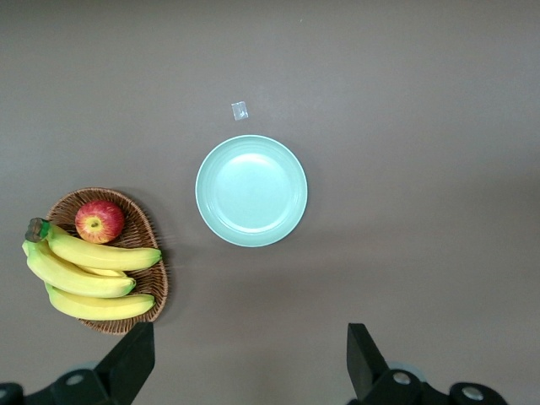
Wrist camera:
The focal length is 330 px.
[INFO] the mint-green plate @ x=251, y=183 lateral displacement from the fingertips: 28 millimeters left
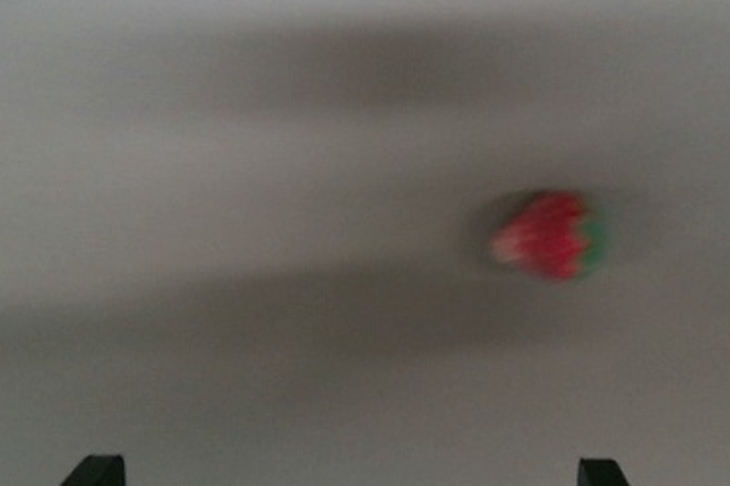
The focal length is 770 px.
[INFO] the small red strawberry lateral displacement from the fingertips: 60 millimeters right
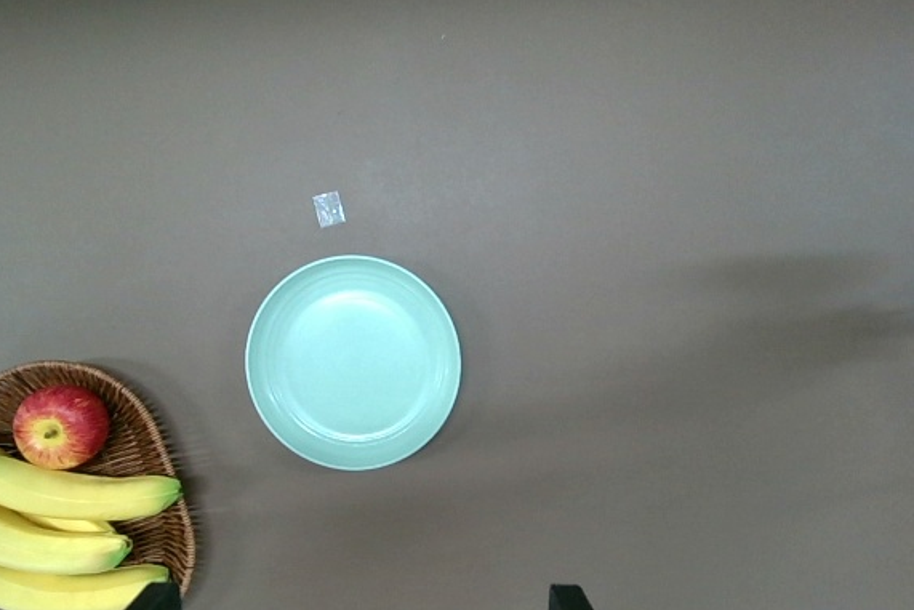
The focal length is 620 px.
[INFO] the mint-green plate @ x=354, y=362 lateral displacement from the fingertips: 40 millimeters left
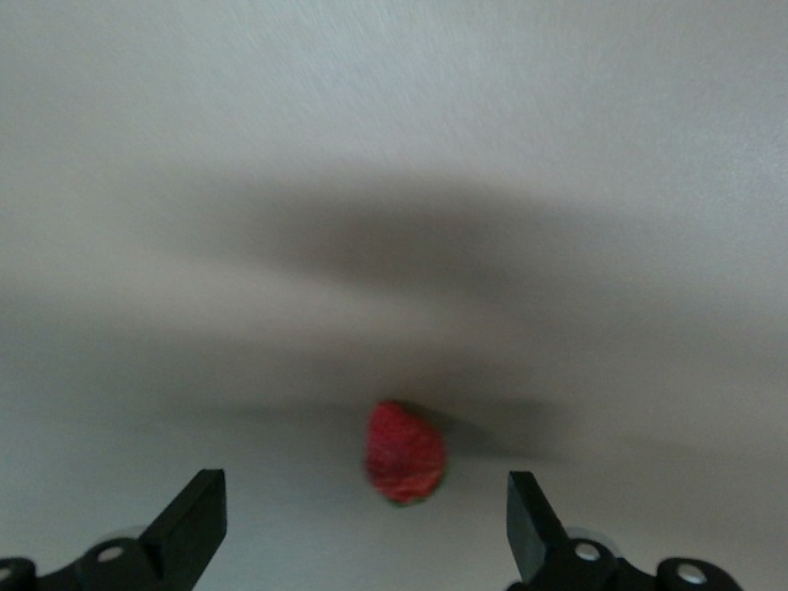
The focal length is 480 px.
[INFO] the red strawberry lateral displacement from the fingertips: 14 millimeters right
